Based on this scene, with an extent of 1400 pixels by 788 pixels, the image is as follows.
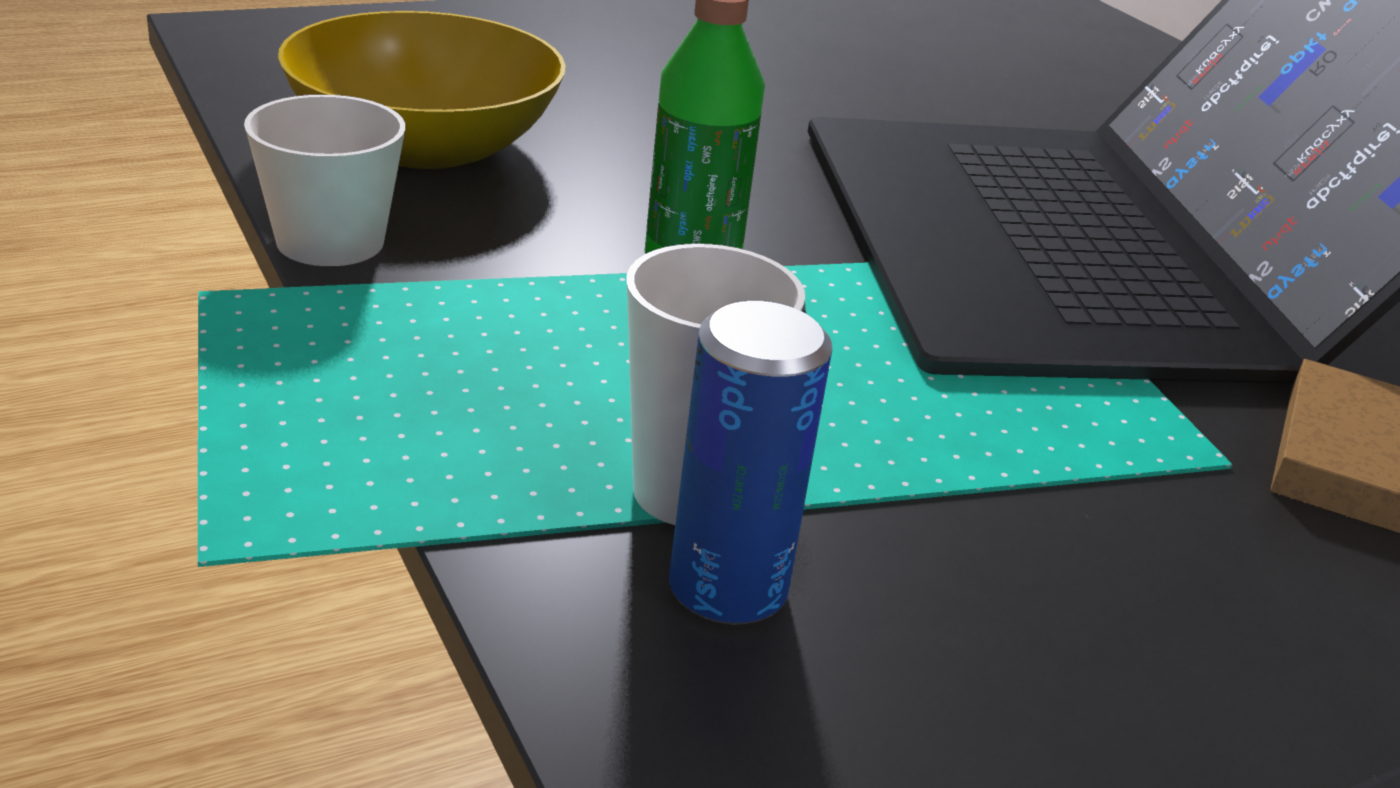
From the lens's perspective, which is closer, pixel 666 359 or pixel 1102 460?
pixel 666 359

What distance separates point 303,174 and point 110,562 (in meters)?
1.17

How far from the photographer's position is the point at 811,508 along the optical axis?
68.9 cm

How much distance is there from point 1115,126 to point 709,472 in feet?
2.17

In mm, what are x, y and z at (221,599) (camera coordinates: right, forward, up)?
(-588, 1751, -252)

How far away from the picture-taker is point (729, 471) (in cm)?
56.6

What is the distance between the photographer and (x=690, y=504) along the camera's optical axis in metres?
0.59

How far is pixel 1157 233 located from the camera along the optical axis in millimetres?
965

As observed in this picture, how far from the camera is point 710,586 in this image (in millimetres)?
598

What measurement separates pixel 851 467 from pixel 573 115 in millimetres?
466

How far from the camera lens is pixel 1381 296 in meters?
0.81

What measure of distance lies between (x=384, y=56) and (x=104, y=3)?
279.3 centimetres

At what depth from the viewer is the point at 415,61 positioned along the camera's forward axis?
1.05 meters

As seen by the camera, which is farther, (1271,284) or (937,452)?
(1271,284)

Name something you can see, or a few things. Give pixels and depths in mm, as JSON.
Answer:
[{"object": "can", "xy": [747, 459], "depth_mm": 561}, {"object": "bowl", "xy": [431, 78], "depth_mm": 1047}]

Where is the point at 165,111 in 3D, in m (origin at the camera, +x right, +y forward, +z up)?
(-1.109, 2.958, 0.586)

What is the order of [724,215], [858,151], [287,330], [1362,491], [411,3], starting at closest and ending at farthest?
[1362,491], [287,330], [724,215], [858,151], [411,3]

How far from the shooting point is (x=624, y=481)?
2.252 feet
